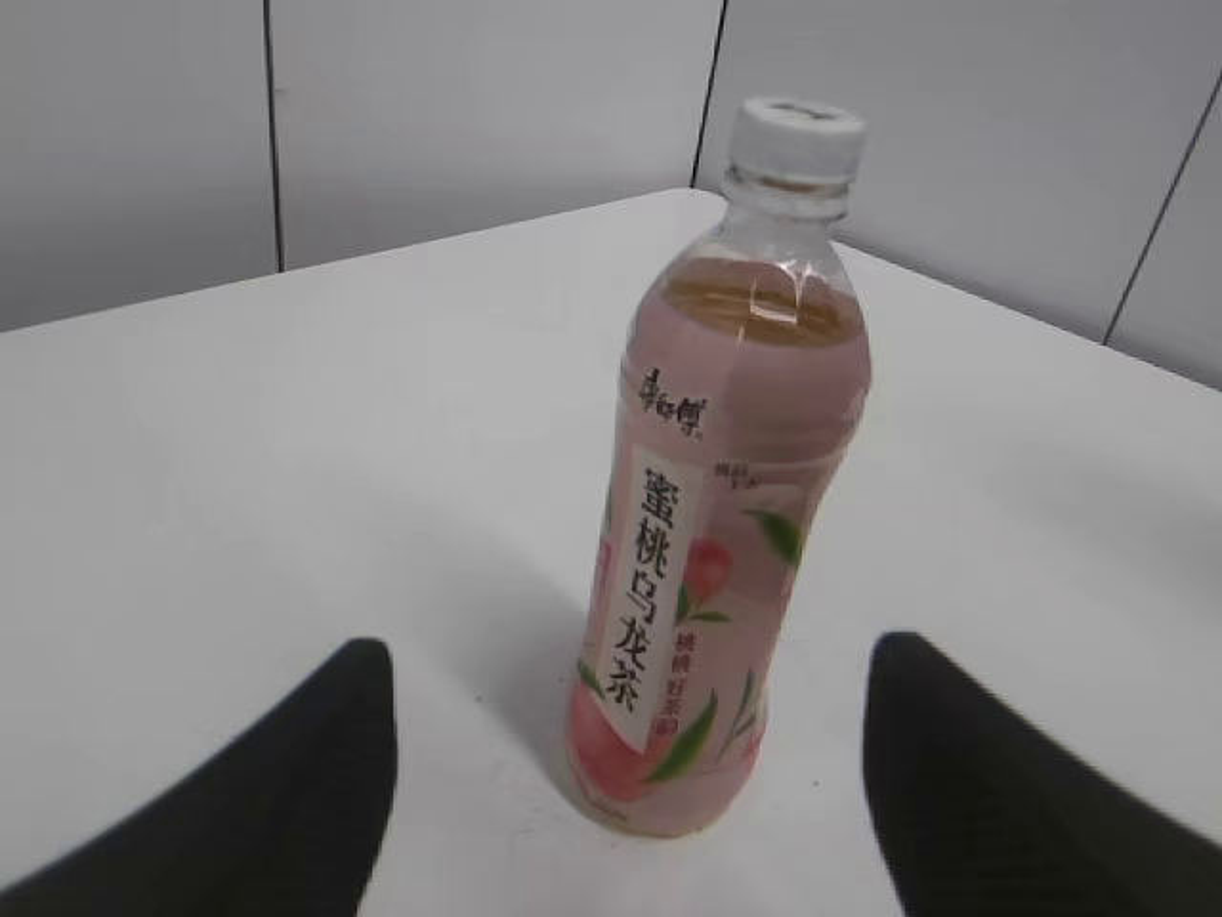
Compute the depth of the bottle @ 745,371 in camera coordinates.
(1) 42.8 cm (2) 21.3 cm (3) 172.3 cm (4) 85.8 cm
2
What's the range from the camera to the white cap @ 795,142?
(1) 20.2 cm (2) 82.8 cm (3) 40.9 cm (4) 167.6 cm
1
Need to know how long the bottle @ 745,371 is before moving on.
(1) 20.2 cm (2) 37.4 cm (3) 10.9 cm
1
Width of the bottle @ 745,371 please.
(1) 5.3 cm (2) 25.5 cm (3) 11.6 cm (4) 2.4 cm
1
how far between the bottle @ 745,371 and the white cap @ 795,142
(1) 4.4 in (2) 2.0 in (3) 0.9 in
2
